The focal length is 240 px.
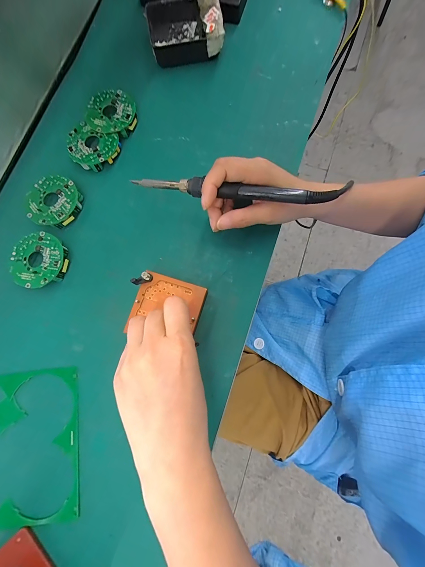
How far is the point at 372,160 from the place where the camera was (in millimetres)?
1064

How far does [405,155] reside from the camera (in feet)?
3.503

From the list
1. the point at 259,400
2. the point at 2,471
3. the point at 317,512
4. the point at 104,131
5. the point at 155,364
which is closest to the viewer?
the point at 155,364

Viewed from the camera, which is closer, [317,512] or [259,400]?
[259,400]

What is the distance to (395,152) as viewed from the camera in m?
1.070

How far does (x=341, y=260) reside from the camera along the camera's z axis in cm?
101.0

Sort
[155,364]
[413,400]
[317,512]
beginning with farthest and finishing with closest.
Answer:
[317,512] → [413,400] → [155,364]

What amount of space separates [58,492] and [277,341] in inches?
13.24

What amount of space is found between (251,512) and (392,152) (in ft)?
5.174

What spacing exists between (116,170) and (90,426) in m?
0.305

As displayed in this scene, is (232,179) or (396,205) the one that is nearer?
(232,179)

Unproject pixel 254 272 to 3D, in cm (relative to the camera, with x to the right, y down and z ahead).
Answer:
(4.9, -1.3, 27.9)

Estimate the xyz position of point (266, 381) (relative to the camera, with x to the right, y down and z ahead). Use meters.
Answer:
(0.085, 0.154, 0.369)

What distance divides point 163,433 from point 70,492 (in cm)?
17.8

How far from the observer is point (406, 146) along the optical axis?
1.049 m

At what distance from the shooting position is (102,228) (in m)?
0.295

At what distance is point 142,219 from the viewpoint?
0.297 meters

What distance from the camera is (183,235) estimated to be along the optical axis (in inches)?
11.56

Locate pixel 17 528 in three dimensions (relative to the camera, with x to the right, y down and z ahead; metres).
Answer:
(-0.192, 0.241, 0.230)

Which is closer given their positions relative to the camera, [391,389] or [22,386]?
[391,389]

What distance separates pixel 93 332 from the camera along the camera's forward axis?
273 millimetres

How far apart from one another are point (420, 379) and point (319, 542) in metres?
1.070

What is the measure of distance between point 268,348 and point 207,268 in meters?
0.207
